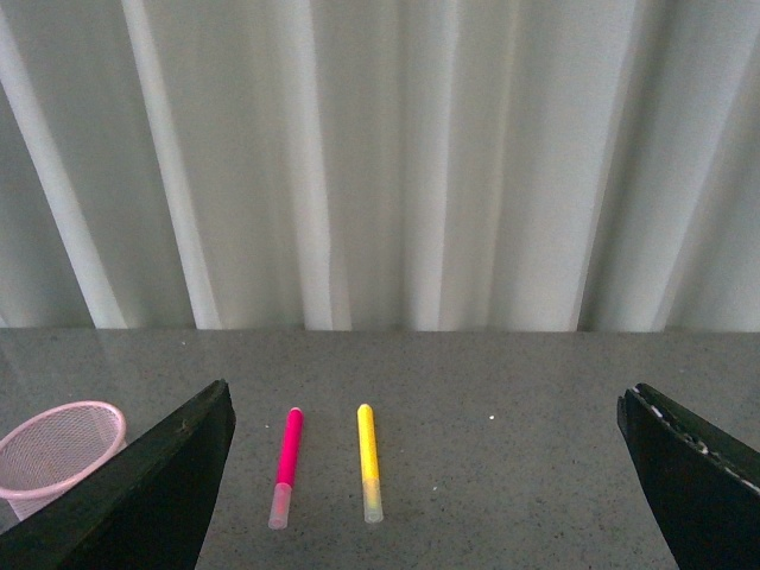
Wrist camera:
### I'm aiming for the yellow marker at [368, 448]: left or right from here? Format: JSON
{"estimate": "left"}

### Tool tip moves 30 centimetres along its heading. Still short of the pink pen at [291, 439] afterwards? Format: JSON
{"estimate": false}

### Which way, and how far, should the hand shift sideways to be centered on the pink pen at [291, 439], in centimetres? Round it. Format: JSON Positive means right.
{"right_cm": -10}

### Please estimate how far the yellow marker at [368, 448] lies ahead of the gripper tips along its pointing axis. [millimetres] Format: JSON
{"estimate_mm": 245}

